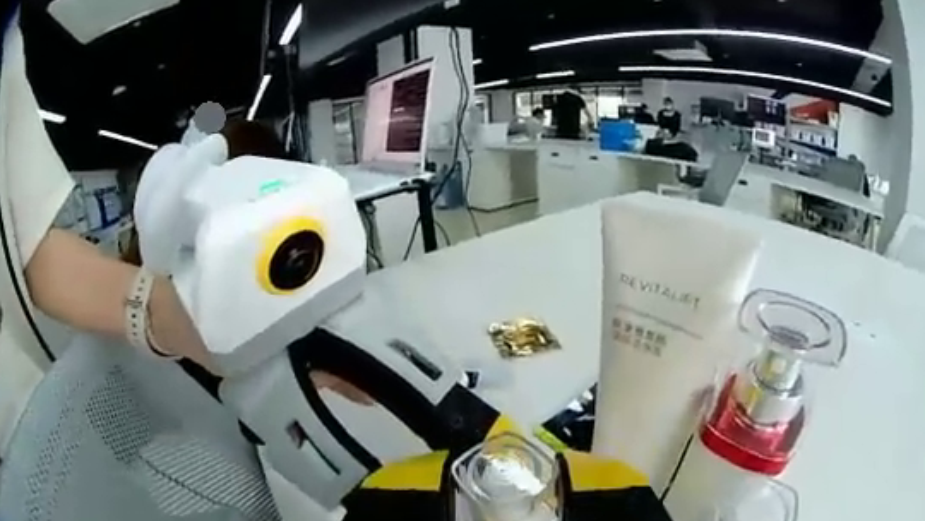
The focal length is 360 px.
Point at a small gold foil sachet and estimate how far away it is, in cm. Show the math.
Location: (521, 336)
Opposite edges: (494, 342), (549, 331)
Span in pixels = √((549 - 494)² + (342 - 331)²) = 56 px
Physical span ≈ 6.3 cm
Depth = focal length × physical span / span in pixels = 360 × 6.3 / 56 = 40.5 cm
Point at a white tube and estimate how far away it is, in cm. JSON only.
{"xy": [677, 268], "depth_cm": 11.1}
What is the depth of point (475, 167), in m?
3.647
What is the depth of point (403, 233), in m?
2.043
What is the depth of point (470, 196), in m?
3.834
